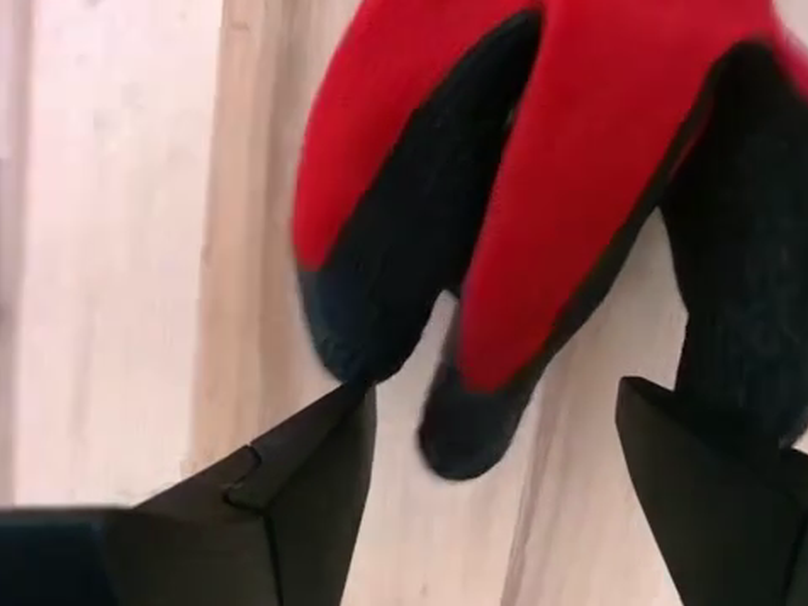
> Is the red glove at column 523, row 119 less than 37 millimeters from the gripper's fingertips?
No.
